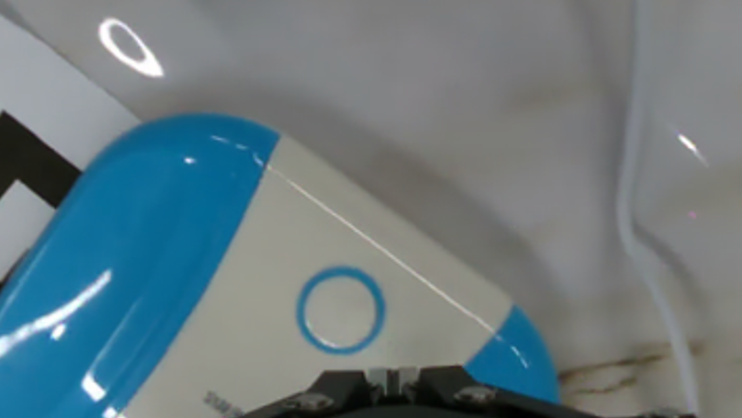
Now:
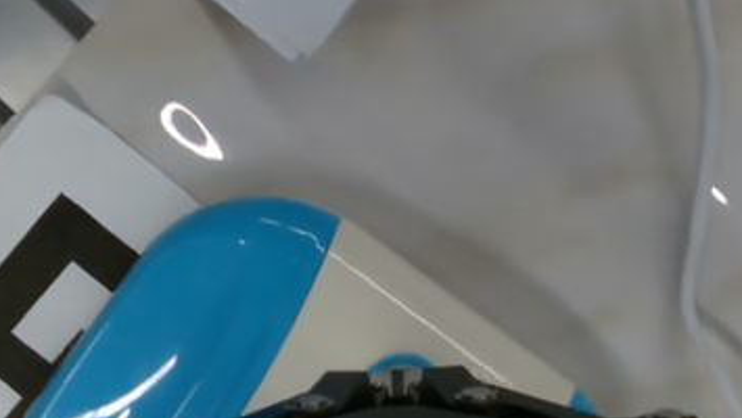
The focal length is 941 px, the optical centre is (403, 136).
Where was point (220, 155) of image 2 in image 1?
[159, 71]
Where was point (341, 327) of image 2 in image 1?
[277, 239]
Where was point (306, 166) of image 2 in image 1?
[244, 83]
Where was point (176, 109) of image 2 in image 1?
[114, 25]
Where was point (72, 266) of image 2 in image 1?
[16, 184]
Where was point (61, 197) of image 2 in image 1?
[3, 115]
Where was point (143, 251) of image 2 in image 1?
[84, 168]
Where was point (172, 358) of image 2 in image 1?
[113, 274]
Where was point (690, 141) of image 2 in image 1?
[624, 56]
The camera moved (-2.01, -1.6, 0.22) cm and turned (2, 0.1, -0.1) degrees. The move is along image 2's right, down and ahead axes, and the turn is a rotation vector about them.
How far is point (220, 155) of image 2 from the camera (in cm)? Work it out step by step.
Match in image 1: (159, 71)
Lens distortion: small
With the camera's turn undone = (159, 71) rotated by (-2, -0.1, 0.1) degrees = (158, 103)
Parallax in x = 158 − 220 = -62 px
Pixels from centre = 158 − 403 = -245 px
Depth = (focal length × move right − pixels from centre × move ahead) ÷ parallax = (941 × (-2.01) − (-245) × 0.22) ÷ (-62) = (-1891.41 − (-53.9)) ÷ (-62) = -1837.51 ÷ (-62) = 29.6 cm
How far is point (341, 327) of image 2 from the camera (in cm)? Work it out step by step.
Match in image 1: (277, 239)
Lens distortion: small
With the camera's turn undone = (277, 239) rotated by (-2, -0.1, 0.1) degrees = (275, 272)
Parallax in x = 275 − 341 = -66 px
Pixels from centre = 275 − 403 = -128 px
Depth = (focal length × move right − pixels from centre × move ahead) ÷ parallax = (941 × (-2.01) − (-128) × 0.22) ÷ (-66) = (-1891.41 − (-28.16)) ÷ (-66) = -1863.25 ÷ (-66) = 28.2 cm
